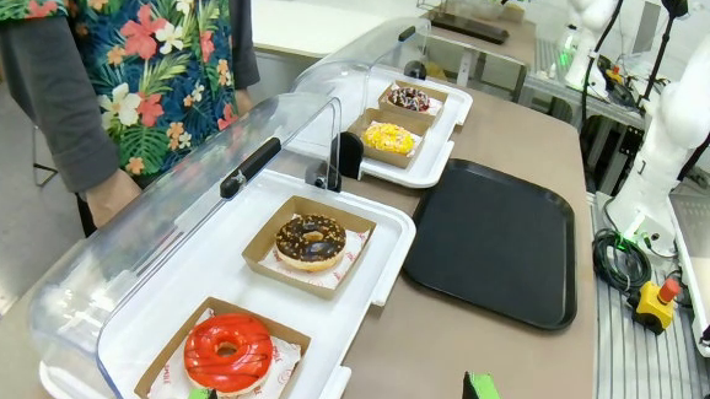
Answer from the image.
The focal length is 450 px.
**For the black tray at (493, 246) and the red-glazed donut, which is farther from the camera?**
the black tray

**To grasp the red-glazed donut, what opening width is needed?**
9.1cm

